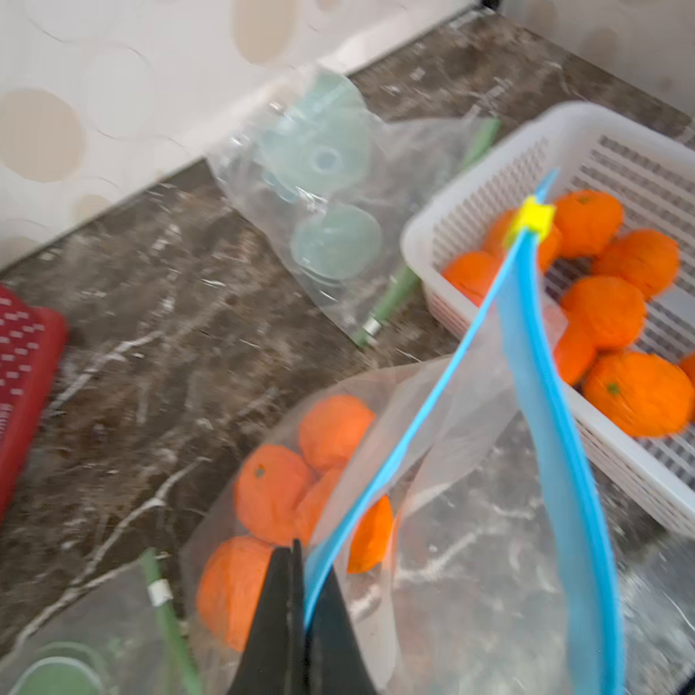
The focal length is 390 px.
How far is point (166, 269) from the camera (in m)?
0.495
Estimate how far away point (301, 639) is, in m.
0.068
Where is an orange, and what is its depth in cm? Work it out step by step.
Pixel: (590, 213)
Edges: (585, 190), (593, 255)
Span in pixels = √((593 − 585)² + (255 − 190)²) = 65 px
Physical span ≈ 6.2 cm
Depth = focal length × physical span / span in pixels = 390 × 6.2 / 65 = 37.2 cm
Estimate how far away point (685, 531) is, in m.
0.291
